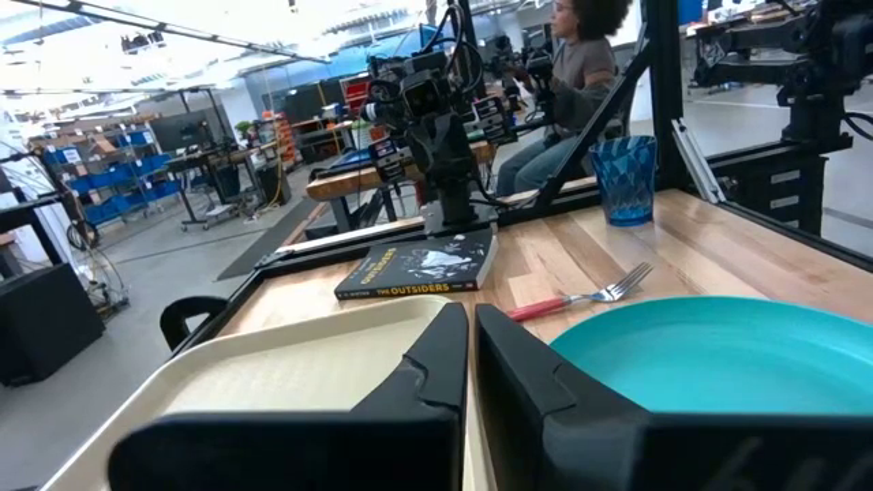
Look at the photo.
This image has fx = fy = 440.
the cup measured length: 125 mm
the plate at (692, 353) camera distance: 347 mm
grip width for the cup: 76 mm
